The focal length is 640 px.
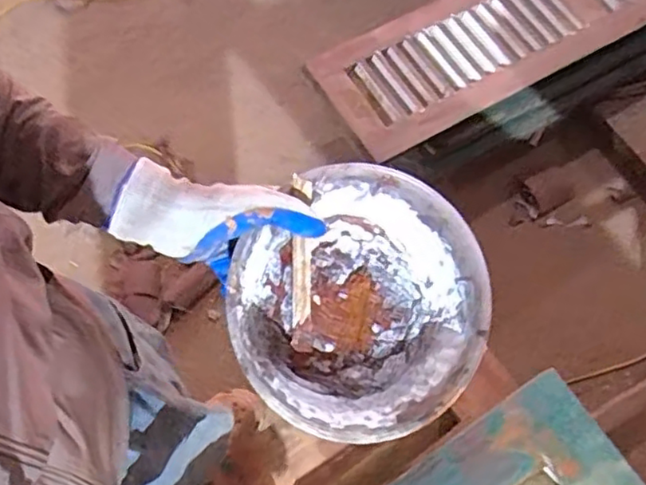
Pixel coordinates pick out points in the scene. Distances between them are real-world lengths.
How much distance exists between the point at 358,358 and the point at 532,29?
1.086m

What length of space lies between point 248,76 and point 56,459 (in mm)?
1344

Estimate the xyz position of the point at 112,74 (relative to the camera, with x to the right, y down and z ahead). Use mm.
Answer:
(-530, -424, 1621)

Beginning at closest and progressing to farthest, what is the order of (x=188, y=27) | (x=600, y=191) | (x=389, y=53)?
(x=389, y=53) → (x=600, y=191) → (x=188, y=27)

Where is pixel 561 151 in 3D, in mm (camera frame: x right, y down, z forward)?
(561, -212, 1507)

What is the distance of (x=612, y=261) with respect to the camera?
1.419m

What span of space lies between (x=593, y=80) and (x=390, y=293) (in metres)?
1.120

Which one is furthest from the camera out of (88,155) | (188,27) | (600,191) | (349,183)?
(188,27)

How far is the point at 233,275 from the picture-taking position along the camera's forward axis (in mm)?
485

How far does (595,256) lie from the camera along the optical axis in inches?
56.28

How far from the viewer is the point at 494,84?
1.318m

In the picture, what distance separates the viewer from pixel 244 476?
574mm

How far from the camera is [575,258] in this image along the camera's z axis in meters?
1.423

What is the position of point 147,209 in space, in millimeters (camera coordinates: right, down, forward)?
(-126, -24, 460)

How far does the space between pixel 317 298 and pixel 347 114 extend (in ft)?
2.671

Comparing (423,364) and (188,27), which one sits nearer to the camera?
(423,364)

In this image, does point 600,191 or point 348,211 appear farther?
point 600,191

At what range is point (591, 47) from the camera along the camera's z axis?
136.9 centimetres

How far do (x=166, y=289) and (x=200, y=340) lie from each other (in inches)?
5.17

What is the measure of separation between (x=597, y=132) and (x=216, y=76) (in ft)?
3.083

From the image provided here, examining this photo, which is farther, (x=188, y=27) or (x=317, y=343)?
(x=188, y=27)

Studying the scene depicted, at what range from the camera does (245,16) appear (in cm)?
175.8

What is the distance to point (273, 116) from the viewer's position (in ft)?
5.274
